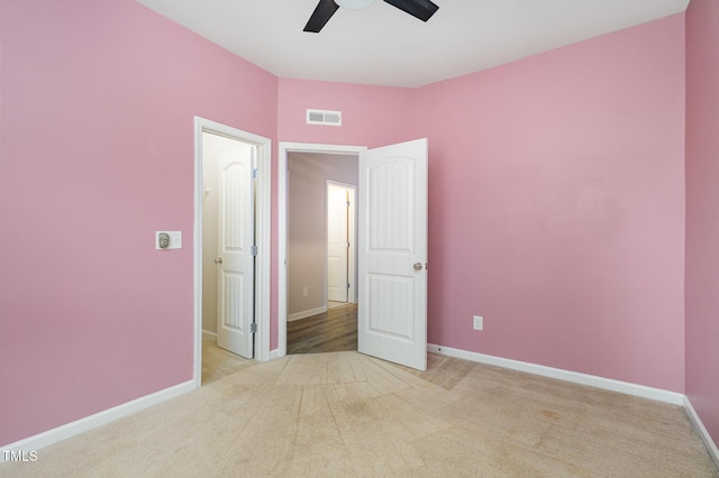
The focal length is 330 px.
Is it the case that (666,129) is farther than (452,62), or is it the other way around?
(452,62)

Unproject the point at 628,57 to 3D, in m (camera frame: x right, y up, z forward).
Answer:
(1.96, 1.32, 2.37)

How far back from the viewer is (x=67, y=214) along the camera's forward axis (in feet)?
5.93

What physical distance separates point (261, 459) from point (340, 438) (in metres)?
0.43

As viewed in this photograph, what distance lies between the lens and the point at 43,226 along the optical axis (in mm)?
1726

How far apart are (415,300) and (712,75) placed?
7.49 feet

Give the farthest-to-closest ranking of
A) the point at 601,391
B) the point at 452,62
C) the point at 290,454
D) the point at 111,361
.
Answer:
the point at 452,62, the point at 601,391, the point at 111,361, the point at 290,454

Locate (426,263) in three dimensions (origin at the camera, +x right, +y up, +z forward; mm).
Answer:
(570, -206, 2773)

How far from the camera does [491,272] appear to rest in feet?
9.68

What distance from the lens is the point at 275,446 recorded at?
1.75 meters

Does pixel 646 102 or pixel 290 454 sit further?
pixel 646 102

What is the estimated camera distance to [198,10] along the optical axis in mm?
2186

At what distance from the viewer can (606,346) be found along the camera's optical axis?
244cm

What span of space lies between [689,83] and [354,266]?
4.59 m

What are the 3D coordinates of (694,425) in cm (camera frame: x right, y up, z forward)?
(200, -112, 194)

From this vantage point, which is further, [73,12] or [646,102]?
[646,102]

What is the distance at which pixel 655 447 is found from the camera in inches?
69.2

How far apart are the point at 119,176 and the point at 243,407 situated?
1674 mm

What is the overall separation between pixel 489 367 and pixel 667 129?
2221 mm

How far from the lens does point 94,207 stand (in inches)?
75.2

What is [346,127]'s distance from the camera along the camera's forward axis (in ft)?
10.5

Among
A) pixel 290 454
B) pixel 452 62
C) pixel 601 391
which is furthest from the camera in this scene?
pixel 452 62

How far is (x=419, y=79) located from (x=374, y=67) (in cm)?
51
